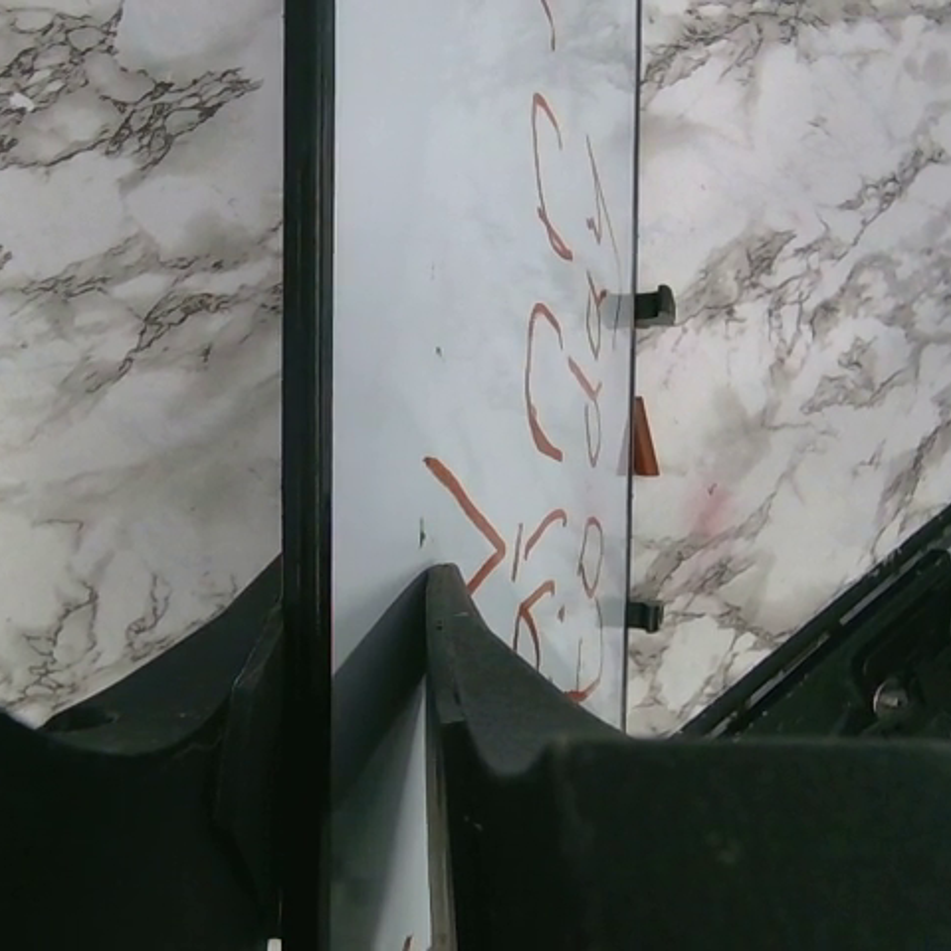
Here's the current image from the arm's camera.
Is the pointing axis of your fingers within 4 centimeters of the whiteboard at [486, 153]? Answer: No
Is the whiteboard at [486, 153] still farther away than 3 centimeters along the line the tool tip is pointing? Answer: Yes
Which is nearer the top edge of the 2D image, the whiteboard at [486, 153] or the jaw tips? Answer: The whiteboard at [486, 153]
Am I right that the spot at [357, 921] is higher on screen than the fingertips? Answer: No
